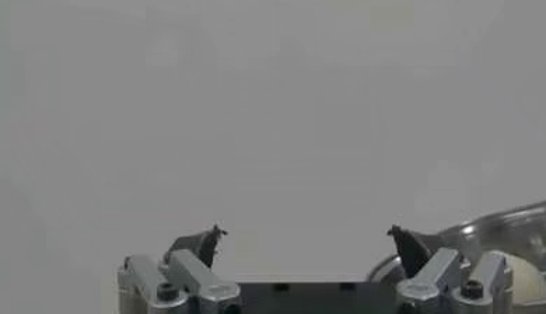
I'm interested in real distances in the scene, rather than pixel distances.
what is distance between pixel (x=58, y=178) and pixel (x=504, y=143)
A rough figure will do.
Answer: 63 centimetres
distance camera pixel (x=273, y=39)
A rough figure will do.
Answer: 65 centimetres
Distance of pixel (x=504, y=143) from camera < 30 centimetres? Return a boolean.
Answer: false
